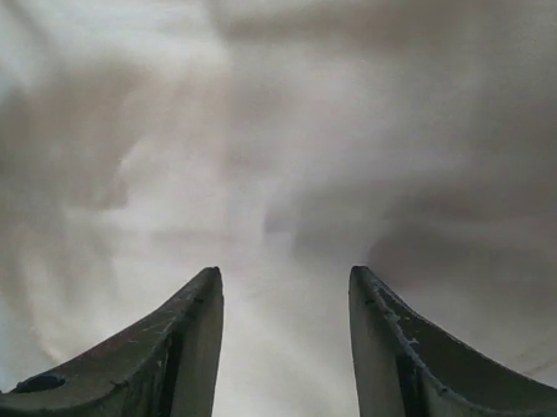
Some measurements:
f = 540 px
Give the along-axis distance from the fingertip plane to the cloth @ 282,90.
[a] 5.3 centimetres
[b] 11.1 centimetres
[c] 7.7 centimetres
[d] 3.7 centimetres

d

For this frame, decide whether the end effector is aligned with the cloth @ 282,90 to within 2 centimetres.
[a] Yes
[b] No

b

